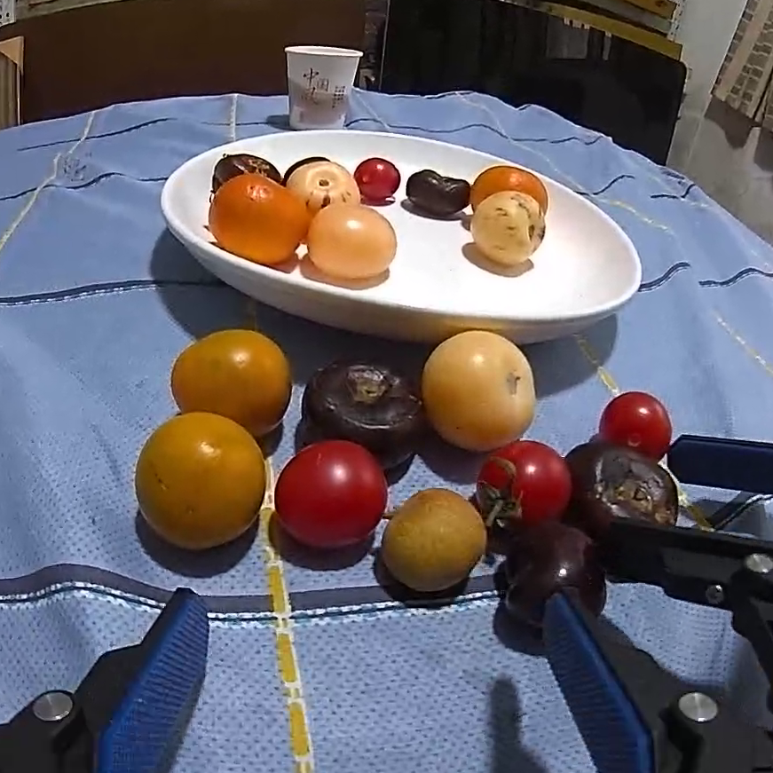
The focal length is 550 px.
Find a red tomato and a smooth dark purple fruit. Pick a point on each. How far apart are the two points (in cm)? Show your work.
Red tomato: pixel (330, 492), depth ≈ 14.5 cm
Smooth dark purple fruit: pixel (552, 556), depth ≈ 13.9 cm
Difference in the image plane ≈ 6.2 cm
Depth difference = 14.5 − 13.9 = 0.6 cm
Total distance = √(difference in the image plane² + depth difference²) = √(6.2² + 0.6²) = 6.2 cm
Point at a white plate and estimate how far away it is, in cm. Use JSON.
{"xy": [587, 248], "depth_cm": 29.0}
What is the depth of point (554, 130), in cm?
58.7
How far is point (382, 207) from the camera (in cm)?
31.2
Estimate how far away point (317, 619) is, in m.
0.144
